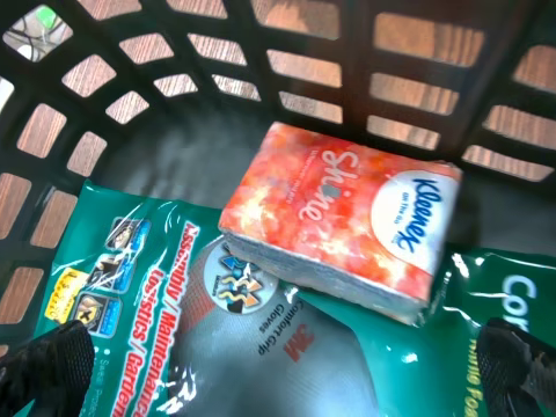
the depth at point (24,103)? [centimeters] Roughly is fine.
14 centimetres
need distance point (24,103) to point (451,161)
[centimeters] Roughly is fine.
16 centimetres
Guess how far point (295,370) is from the lens. [centimeters] Roughly is fine.
14 centimetres
Please tell me the depth of point (496,70) as seen from the camera. [centimeters] Roughly is fine.
10 centimetres
What depth would a depth sensor at the camera report for point (448,116)? [centimeters] Roughly is fine.
12 centimetres
distance from point (448,116) to point (295,370)? [centimeters] Roughly is fine.
10 centimetres
What depth would a depth sensor at the camera report for point (277,249)? [centimeters] Roughly is fine.
12 centimetres
